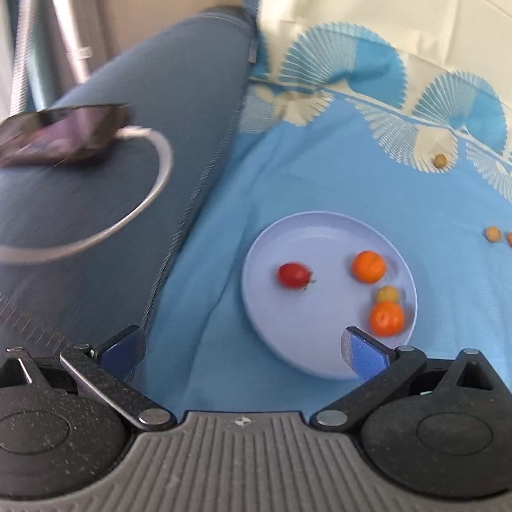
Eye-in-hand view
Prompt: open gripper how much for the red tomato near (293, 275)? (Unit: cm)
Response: 3.5 cm

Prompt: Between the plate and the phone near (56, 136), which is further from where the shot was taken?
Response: the plate

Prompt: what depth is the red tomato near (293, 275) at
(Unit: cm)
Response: 29.4 cm

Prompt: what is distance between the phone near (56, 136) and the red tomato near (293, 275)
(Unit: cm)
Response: 25.0 cm

